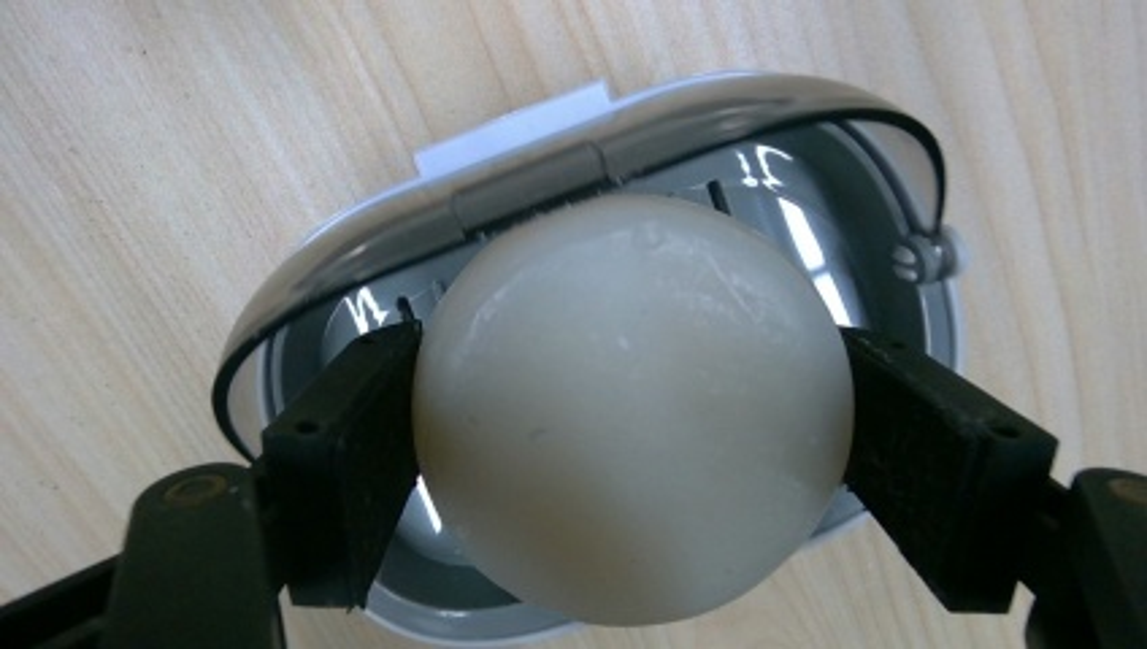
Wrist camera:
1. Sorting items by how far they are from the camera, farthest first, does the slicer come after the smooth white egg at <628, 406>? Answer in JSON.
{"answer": "no"}
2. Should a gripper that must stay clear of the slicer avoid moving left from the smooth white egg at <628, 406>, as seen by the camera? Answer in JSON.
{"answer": "no"}
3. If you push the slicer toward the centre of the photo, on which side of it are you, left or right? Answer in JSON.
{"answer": "right"}
